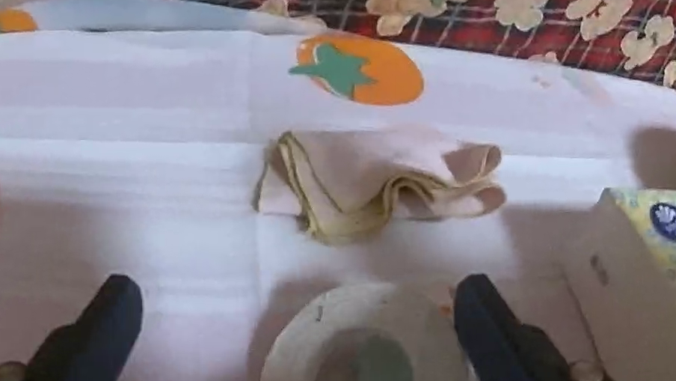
[request] length the folded pale pink cloth at x=376, y=191 please
Round it. Tell me briefly.
[reply] I make the folded pale pink cloth at x=376, y=191 about 4 inches.
[request] Give the pixel coordinates of a white tablecloth.
[reply] x=84, y=172
